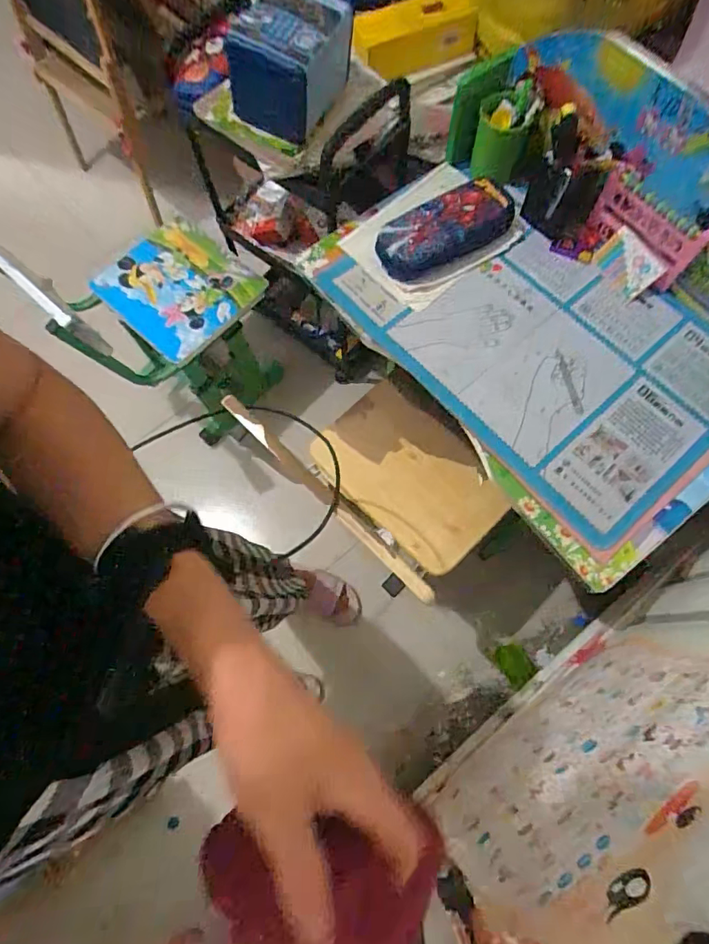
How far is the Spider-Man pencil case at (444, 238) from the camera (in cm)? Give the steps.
Endpoints: (381, 264), (510, 195)
Actual size ≈ 23.1 cm
Apparent size = √((510 - 381)² + (264 - 195)²) = 146 px
Focal length ≈ 510 px
Depth = focal length × actual size / apparent size = 510 × 23.1 / 146 = 80.7 cm
